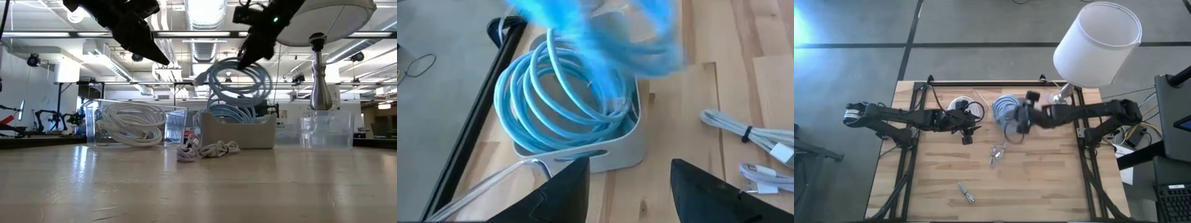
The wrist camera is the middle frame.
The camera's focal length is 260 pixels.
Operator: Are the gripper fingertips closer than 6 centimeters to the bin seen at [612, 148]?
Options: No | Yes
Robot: No
